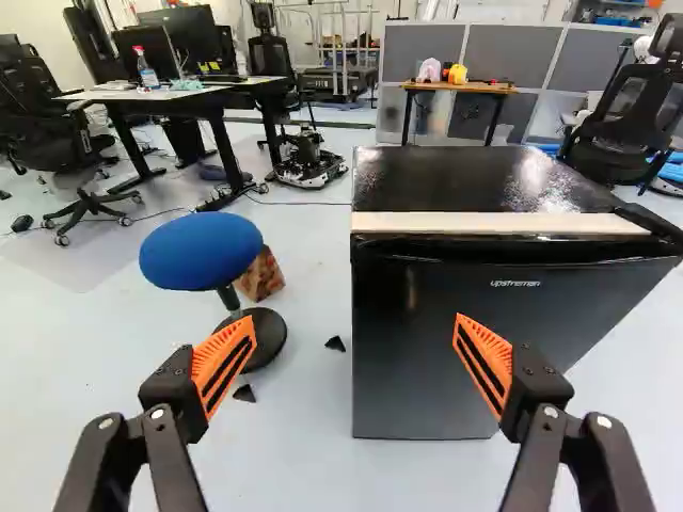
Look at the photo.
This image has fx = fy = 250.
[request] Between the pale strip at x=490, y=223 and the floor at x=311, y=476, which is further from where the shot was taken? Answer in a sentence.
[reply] Out of the floor at x=311, y=476 and the pale strip at x=490, y=223, the one further from the camera is the floor.
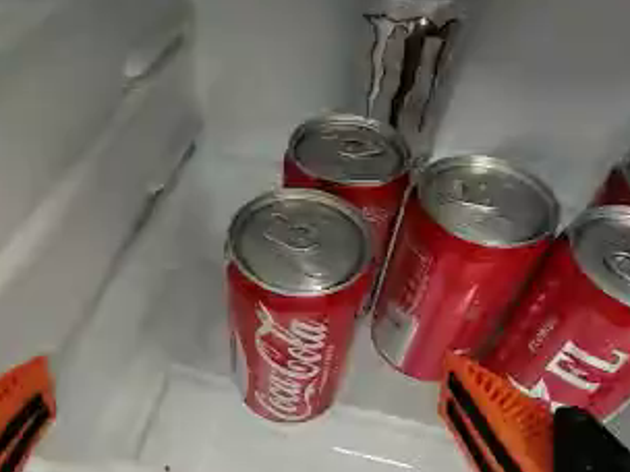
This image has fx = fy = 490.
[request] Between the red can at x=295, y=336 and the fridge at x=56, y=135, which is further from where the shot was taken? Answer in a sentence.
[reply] Out of the fridge at x=56, y=135 and the red can at x=295, y=336, the one further from the camera is the fridge.
